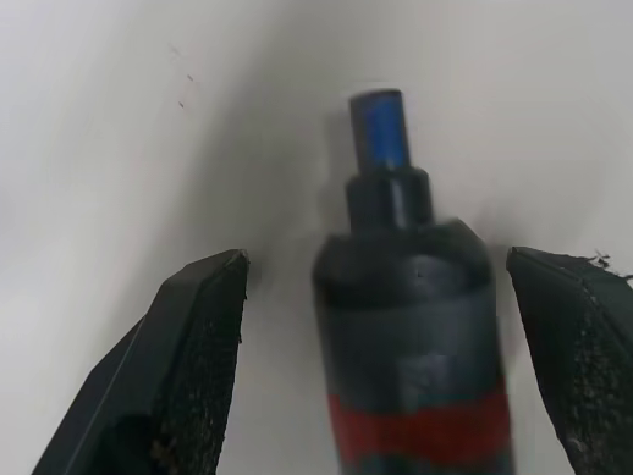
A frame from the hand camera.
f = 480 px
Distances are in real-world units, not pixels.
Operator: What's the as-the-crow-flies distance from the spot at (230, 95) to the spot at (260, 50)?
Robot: 1.2cm.
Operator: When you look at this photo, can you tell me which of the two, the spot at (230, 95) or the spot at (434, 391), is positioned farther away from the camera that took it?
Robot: The spot at (230, 95).
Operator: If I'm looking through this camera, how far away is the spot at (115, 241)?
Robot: 10.8cm.
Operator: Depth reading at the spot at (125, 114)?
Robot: 10.6cm.
